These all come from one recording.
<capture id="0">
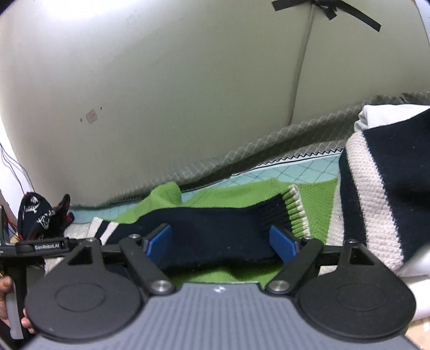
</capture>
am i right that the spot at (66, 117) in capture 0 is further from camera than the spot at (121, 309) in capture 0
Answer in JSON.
{"result": true}
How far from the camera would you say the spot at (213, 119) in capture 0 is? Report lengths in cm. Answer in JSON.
{"result_cm": 27.5}
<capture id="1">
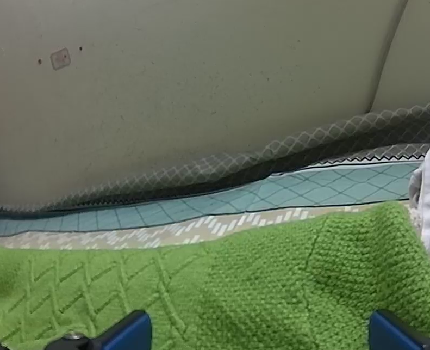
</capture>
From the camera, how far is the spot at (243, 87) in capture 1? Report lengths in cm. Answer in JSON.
{"result_cm": 39.0}
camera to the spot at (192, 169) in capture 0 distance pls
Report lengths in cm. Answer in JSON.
{"result_cm": 31.8}
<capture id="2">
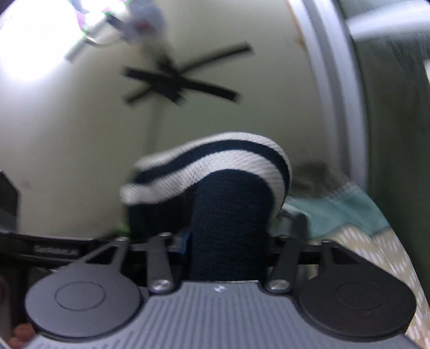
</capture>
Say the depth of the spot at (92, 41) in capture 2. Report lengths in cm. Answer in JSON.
{"result_cm": 21.8}
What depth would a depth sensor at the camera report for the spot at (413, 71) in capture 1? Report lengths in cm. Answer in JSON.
{"result_cm": 33.0}
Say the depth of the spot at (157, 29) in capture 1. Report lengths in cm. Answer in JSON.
{"result_cm": 39.6}
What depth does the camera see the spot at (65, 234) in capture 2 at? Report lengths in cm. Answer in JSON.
{"result_cm": 35.7}
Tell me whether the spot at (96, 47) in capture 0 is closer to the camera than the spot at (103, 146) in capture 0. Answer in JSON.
{"result": true}
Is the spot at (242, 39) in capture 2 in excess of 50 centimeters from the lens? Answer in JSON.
{"result": false}
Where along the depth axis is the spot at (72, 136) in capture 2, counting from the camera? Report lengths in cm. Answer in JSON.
{"result_cm": 27.6}
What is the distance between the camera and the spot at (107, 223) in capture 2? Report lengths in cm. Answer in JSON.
{"result_cm": 34.1}
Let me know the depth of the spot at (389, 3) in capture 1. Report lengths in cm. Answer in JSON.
{"result_cm": 31.8}
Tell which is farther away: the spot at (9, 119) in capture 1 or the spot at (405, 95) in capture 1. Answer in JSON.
{"result": "spot at (9, 119) in capture 1"}
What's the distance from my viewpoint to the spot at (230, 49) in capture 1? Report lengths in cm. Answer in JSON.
{"result_cm": 38.1}
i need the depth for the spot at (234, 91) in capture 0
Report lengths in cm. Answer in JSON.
{"result_cm": 24.9}
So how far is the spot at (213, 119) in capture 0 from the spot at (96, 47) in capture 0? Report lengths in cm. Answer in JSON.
{"result_cm": 26.0}
